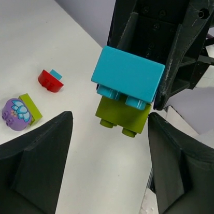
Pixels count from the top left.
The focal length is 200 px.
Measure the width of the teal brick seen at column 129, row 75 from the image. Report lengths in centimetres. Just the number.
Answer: 3.0
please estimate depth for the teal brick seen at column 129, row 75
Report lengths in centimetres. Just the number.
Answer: 9.3
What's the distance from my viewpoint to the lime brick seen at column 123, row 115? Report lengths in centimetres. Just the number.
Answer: 12.2
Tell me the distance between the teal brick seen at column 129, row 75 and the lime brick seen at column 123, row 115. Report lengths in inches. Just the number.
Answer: 1.4
